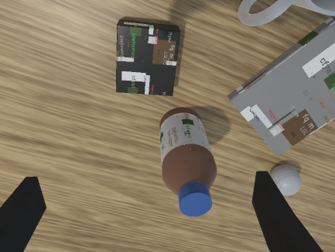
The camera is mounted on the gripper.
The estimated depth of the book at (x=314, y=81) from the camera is 32.8 centimeters.
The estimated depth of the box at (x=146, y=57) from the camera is 28.8 centimeters.
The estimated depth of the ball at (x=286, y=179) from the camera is 38.0 centimeters.
